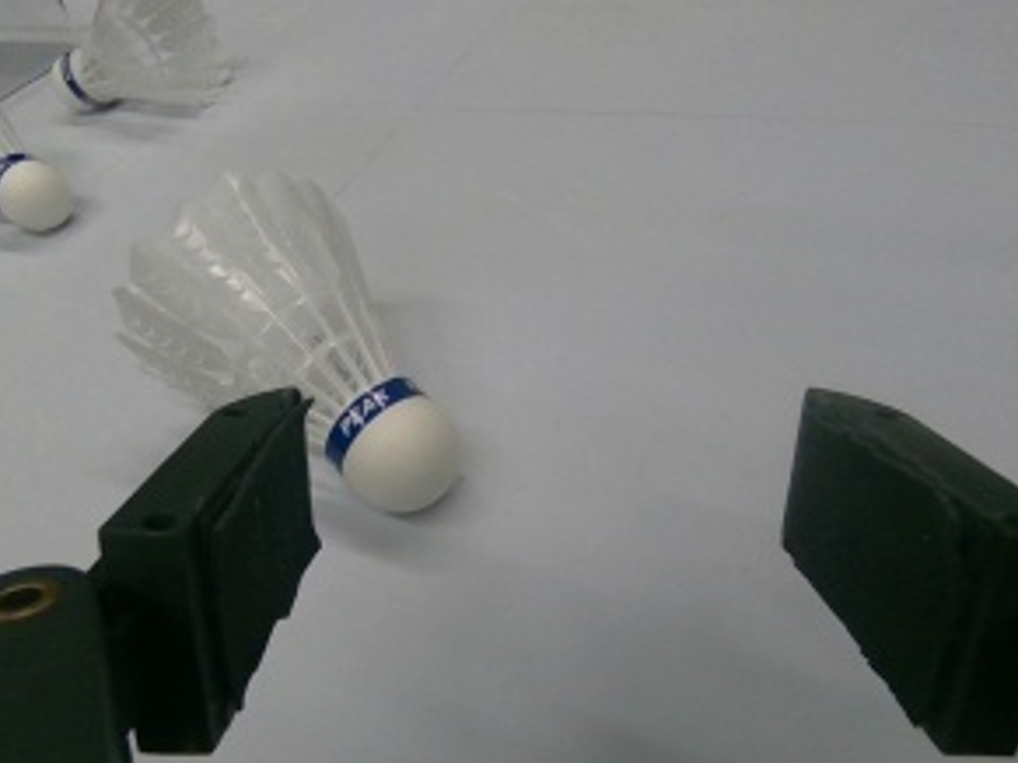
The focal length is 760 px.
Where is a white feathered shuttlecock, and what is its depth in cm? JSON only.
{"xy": [246, 306], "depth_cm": 16.5}
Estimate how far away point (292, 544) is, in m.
0.093
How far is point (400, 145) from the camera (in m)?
0.295
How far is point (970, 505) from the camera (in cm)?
6.9
